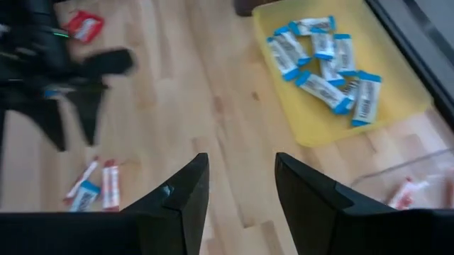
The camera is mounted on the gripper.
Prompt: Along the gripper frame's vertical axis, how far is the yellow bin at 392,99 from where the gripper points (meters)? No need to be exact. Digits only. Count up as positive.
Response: -0.04

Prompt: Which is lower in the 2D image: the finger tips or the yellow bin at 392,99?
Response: the finger tips

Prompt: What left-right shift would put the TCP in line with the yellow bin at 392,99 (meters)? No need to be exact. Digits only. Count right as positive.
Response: 0.27

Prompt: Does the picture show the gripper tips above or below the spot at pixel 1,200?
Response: above

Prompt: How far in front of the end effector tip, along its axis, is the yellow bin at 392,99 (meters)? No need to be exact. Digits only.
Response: 0.28

